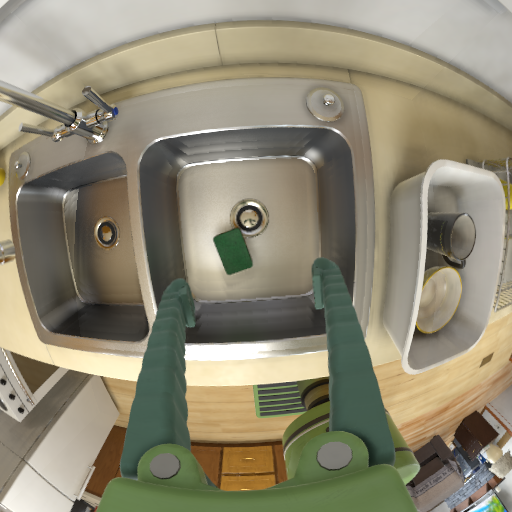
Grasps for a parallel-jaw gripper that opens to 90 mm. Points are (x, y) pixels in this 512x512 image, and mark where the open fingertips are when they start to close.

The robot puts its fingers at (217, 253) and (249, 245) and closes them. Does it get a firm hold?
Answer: Yes

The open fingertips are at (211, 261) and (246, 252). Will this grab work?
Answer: No

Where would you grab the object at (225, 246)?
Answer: [[216, 256], [251, 243]]

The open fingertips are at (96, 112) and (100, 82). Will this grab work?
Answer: No

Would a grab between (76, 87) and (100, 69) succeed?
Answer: No

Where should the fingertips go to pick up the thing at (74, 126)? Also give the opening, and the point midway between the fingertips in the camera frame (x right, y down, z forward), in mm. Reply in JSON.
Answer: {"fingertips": [[85, 106], [111, 128]], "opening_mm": 87, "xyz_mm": [-257, -226, 265]}

